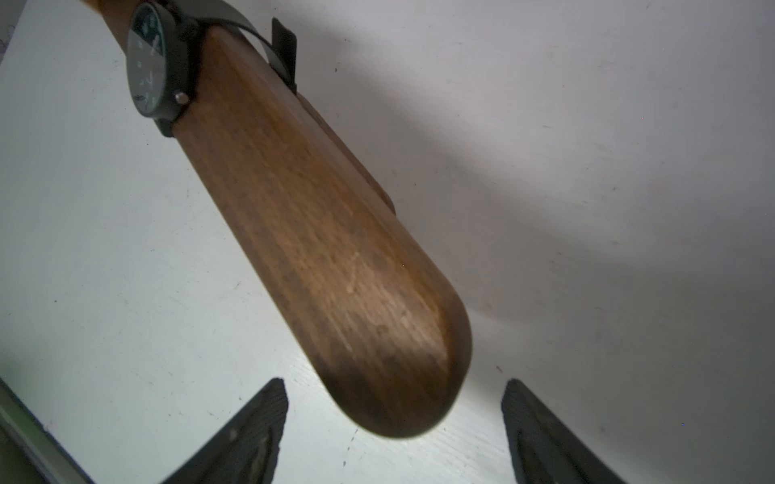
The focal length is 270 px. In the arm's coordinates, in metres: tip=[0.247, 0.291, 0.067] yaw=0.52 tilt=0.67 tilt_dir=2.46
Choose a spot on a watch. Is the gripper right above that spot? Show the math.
Watch: pixel (168, 26)
Where the gripper would land: (391, 395)
Gap right in the picture ≈ -0.078 m
Gap up in the picture ≈ 0.125 m
Picture right, in the arm's axes = (cos(yaw), sin(yaw)) = (cos(0.52), sin(0.52)) = (0.868, 0.497)
Picture up, in the arm's axes = (-sin(yaw), cos(yaw)) = (-0.497, 0.868)
Move = gap right × picture right + gap up × picture up = -0.078 × (0.868, 0.497) + 0.125 × (-0.497, 0.868) = (-0.130, 0.070) m
Goal = tip + move = (0.247, 0.291) + (-0.130, 0.070) = (0.117, 0.361) m
Distance to move = √((-0.130)² + 0.070²) = 0.148 m
Lined up (within 0.02 m)? 0.148 ≥ 0.02, so no
